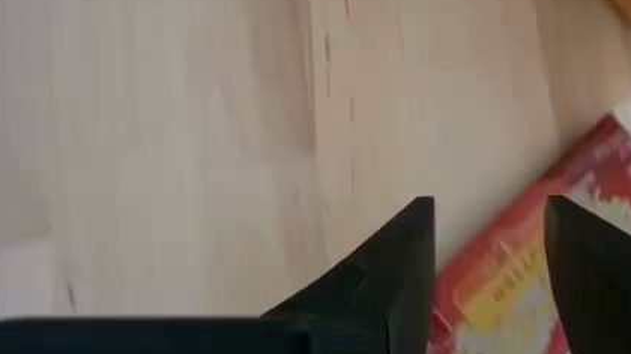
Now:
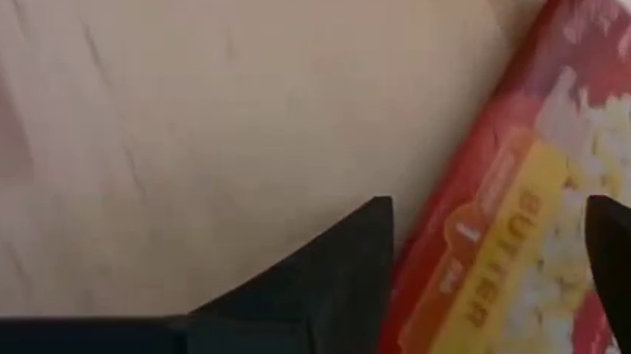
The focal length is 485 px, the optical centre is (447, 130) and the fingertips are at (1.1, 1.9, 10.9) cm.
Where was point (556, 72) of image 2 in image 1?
[582, 175]
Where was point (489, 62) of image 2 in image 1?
[542, 159]
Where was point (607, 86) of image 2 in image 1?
[615, 191]
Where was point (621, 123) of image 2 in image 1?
[618, 215]
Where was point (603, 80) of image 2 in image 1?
[613, 187]
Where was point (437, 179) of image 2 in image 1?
[492, 221]
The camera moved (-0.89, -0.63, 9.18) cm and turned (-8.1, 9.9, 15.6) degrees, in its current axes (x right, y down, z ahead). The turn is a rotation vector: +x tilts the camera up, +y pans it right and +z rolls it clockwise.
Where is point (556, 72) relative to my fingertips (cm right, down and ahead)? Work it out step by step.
In image 1: (582, 175)
Lens distortion: small
With the camera's turn undone = (582, 175) rotated by (8.1, -9.9, -15.6) degrees = (494, 81)
Parallax in x = 494 - 556 = -62 px
Pixels from centre = 494 - 447 = 47 px
Depth = (focal length * move right - pixels from centre * move ahead) / parallax = (485 * (-0.89) - 47 * 9.18) / (-62) = (-431.65 - 431.46) / (-62) = -863.11 / (-62) = 13.9 cm
Right of the camera = (x - centre x) * depth / focal length = (556 - 447) * 13.9 / 485 = 3.1 cm
Down from the camera = (y - centre y) * depth / focal length = (72 - 130) * 13.9 / 485 = -1.7 cm
Offset = (right, down, depth) - fingertips = (3.1, -1.7, 13.9) - (1.1, 1.9, 10.9) = (2.0, -3.6, 3.0) cm
If I closed now, would that point be between the fingertips? no
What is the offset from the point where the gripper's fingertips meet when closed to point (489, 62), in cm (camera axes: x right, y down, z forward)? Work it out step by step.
In image 1: (542, 159)
Lens distortion: small
With the camera's turn undone = (542, 159) rotated by (8.1, -9.9, -15.6) degrees = (453, 76)
Parallax in x = 453 - 489 = -36 px
Pixels from centre = 453 - 447 = 6 px
Depth = (focal length * move right - pixels from centre * move ahead) / parallax = (485 * (-0.89) - 6 * 9.18) / (-36) = (-431.65 - 55.08) / (-36) = -486.73 / (-36) = 13.5 cm
Right of the camera = (x - centre x) * depth / focal length = (489 - 447) * 13.5 / 485 = 1.2 cm
Down from the camera = (y - centre y) * depth / focal length = (62 - 130) * 13.5 / 485 = -1.9 cm
Offset = (right, down, depth) - fingertips = (1.2, -1.9, 13.5) - (1.1, 1.9, 10.9) = (0.1, -3.8, 2.6) cm
If I closed now, would that point be between the fingertips? no
